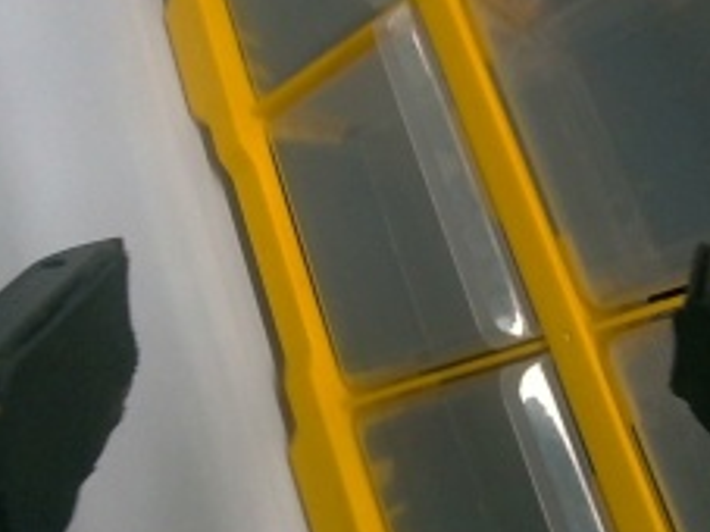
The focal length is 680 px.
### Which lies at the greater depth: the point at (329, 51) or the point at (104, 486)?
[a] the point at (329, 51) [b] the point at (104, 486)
[a]

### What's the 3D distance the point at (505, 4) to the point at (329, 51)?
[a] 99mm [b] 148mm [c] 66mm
[c]

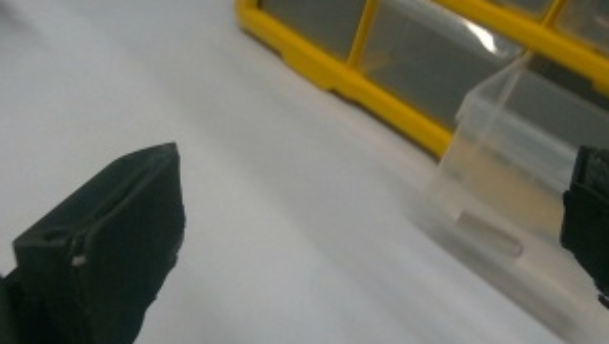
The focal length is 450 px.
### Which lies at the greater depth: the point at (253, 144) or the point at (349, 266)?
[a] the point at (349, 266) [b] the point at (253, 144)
[b]

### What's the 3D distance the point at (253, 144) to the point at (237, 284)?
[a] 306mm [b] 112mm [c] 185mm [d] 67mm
[b]

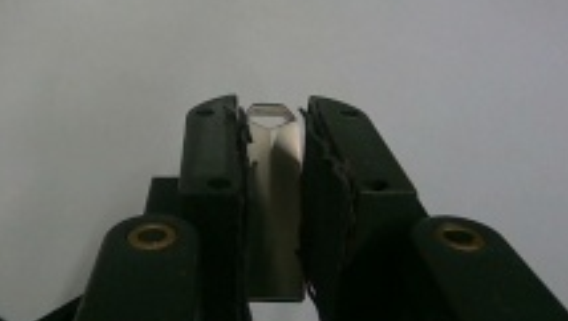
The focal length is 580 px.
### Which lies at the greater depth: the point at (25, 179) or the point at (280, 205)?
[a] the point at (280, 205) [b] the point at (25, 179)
[b]

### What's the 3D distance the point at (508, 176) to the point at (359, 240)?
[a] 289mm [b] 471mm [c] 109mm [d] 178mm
[c]

